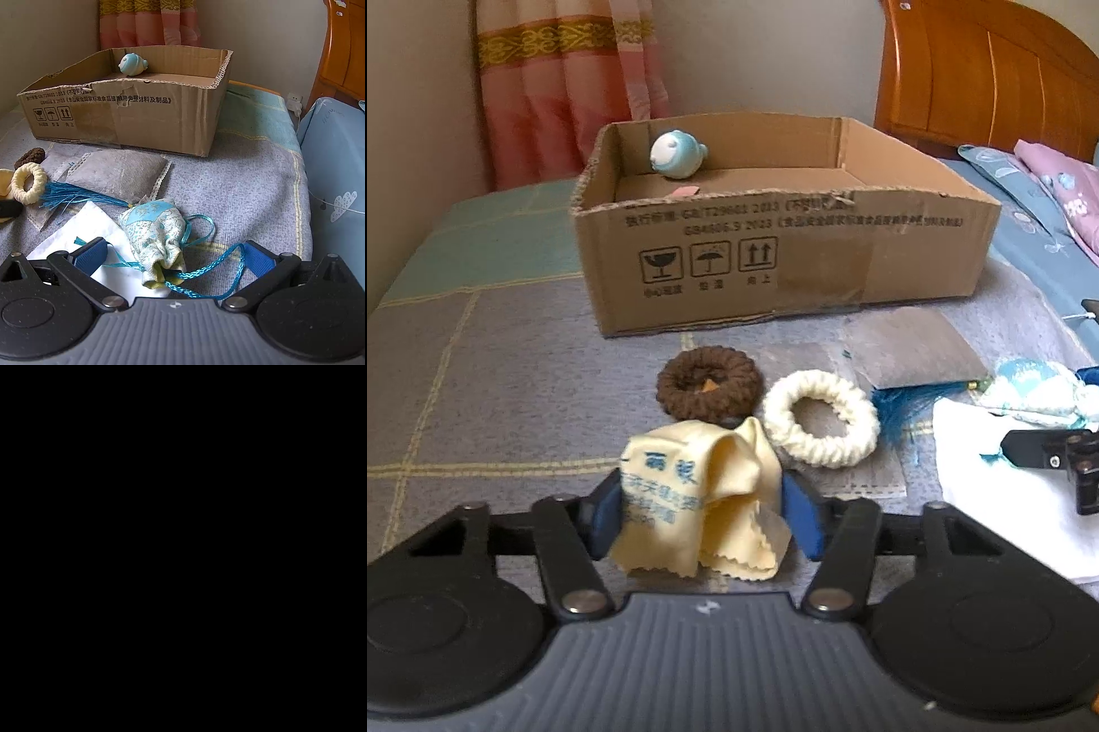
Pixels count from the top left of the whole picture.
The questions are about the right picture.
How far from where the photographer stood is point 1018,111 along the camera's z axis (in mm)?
891

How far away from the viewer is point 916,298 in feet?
0.840

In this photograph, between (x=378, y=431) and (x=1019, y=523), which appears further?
(x=378, y=431)

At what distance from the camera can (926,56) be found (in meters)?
0.787

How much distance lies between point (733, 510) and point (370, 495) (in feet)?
0.596

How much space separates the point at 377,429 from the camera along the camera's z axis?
170mm

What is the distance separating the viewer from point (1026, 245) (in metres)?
0.649

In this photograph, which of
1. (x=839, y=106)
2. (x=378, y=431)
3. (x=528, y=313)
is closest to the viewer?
(x=378, y=431)

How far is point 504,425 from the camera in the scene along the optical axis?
182mm

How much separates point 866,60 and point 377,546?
4.463 feet

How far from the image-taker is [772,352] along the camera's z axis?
0.202 meters

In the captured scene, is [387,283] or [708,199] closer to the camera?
[708,199]

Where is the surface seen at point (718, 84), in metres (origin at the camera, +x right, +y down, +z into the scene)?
(-0.025, -0.742, 0.922)

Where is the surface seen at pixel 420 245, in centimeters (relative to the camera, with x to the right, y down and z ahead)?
(-34.1, -13.7, 35.3)

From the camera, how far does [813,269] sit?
8.76 inches

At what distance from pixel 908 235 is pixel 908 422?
10.6cm

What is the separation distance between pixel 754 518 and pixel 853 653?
0.078m
